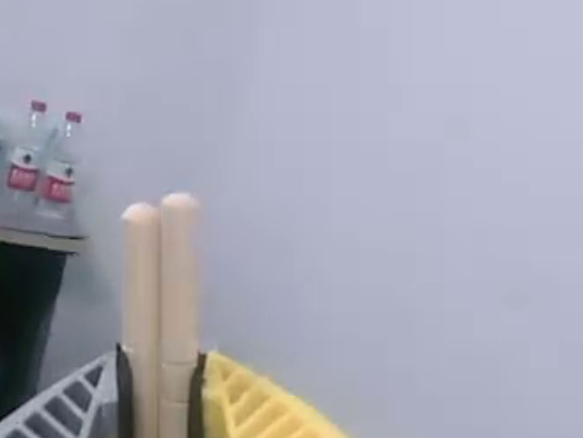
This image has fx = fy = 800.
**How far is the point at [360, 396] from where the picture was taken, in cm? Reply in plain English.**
The distance from the camera to the point at [360, 396] is 113.1 centimeters.

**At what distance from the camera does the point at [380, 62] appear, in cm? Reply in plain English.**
The distance between the lens and the point at [380, 62] is 121.8 centimeters.

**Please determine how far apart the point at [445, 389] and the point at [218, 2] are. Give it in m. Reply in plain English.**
Straight-line distance, the point at [445, 389] to the point at [218, 2]: 0.955 meters.

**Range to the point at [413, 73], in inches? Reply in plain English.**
The camera sees the point at [413, 73] at a depth of 45.6 inches.

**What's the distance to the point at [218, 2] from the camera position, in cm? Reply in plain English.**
The range from the camera to the point at [218, 2] is 163.1 centimeters.

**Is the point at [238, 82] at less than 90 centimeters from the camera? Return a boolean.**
False

